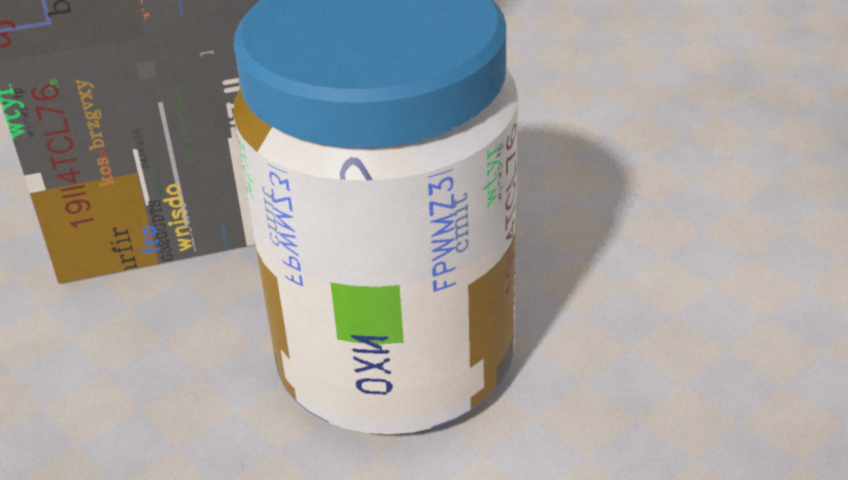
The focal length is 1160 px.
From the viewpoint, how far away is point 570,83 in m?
0.44

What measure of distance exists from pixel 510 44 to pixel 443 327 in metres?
0.21

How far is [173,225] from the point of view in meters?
0.36

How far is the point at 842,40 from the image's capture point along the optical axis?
1.504ft

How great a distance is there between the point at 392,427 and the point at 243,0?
12.4cm

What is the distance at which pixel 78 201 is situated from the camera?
0.34 m

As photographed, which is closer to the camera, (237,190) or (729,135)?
(237,190)

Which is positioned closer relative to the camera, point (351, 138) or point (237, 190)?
point (351, 138)

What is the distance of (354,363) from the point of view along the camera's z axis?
0.28 m

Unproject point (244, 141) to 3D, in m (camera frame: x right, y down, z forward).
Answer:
(-0.041, -0.022, 0.263)

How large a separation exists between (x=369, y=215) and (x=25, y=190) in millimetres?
194

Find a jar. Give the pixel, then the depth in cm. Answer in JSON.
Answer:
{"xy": [382, 203], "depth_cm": 25.3}

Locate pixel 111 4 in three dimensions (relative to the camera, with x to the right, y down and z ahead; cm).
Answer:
(-8.4, -6.3, 31.0)

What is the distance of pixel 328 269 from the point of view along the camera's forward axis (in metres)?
0.27

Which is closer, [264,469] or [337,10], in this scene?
[337,10]

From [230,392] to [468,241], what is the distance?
9.4cm

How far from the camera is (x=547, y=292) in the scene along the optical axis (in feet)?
1.15

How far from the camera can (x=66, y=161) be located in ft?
1.10
